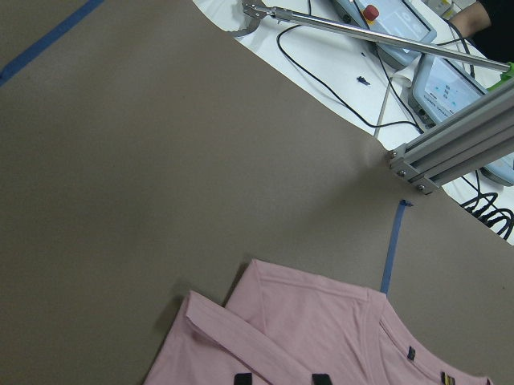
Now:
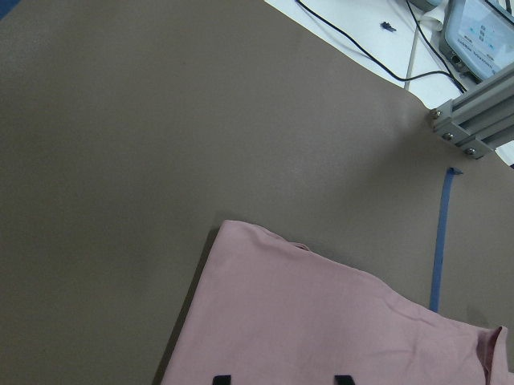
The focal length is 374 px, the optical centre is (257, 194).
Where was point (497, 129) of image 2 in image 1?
[441, 170]
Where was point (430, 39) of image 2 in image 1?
[399, 94]
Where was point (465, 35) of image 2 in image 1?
[431, 92]
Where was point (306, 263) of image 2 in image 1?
[271, 265]
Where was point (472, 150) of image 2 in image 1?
[422, 186]
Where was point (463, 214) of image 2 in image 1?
[411, 240]
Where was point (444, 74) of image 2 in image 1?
[411, 125]
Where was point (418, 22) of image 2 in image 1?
[390, 78]
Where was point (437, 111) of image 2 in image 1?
[393, 152]
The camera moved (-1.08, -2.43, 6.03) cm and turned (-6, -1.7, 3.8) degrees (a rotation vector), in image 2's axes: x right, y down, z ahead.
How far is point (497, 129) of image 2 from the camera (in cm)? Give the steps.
Match in image 1: (441, 170)
Lens distortion: small
Without the rotation = (441, 170) rotated by (6, 1.7, -3.8) degrees = (454, 117)
Parallax in x = 454 - 497 = -43 px
Pixels from centre = 454 - 257 = 197 px
Depth = (focal length × move right - pixels from centre × move ahead) / parallax = (374 × (-1.08) - 197 × 6.03) / (-43) = (-403.92 - 1187.91) / (-43) = -1591.83 / (-43) = 37.0 cm
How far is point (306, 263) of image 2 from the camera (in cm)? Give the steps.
Match in image 1: (271, 265)
Lens distortion: small
Without the rotation = (271, 265) rotated by (6, 1.7, -3.8) degrees = (285, 224)
Parallax in y = 224 - 263 = -39 px
Pixels from centre = 224 - 194 = 30 px
Depth = (focal length × move down - pixels from centre × move ahead) / parallax = (374 × (-2.43) - 30 × 6.03) / (-39) = (-908.82 - 180.9) / (-39) = -1089.72 / (-39) = 27.9 cm
